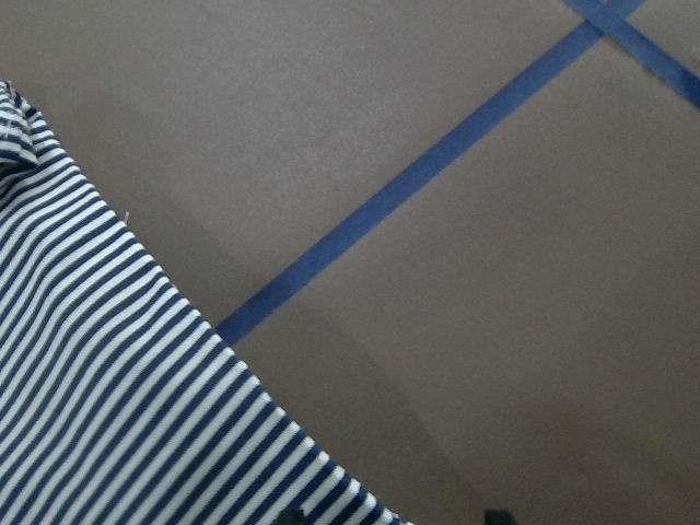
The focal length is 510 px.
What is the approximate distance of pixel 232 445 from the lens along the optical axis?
0.525 feet

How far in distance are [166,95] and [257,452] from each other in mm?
156

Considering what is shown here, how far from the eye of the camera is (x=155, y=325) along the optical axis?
174mm

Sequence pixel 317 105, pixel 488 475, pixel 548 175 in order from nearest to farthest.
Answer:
pixel 488 475
pixel 548 175
pixel 317 105

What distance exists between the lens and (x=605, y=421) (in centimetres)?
16.5

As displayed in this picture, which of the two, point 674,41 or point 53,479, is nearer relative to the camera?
point 53,479

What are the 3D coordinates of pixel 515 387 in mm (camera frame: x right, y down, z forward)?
(56, 43, 172)

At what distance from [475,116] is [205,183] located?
11.2 centimetres

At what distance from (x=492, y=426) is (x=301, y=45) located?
0.562 ft

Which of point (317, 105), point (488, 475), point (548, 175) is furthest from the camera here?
point (317, 105)

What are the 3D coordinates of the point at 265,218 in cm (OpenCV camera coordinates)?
(-3.4, -1.7, 20.0)

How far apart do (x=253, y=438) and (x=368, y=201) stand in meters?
0.095

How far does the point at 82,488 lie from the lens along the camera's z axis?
16.7 cm

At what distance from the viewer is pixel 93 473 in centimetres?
16.7

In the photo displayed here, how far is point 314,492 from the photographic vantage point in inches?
6.10

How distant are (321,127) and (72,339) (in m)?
0.122

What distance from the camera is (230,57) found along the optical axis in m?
0.223

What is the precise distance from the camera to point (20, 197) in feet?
0.652

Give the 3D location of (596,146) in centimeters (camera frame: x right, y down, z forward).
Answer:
(9.2, -4.3, 19.0)

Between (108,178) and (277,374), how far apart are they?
112 mm

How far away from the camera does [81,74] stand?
9.12 inches

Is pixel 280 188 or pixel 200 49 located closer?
pixel 280 188

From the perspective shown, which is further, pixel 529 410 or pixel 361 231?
pixel 361 231
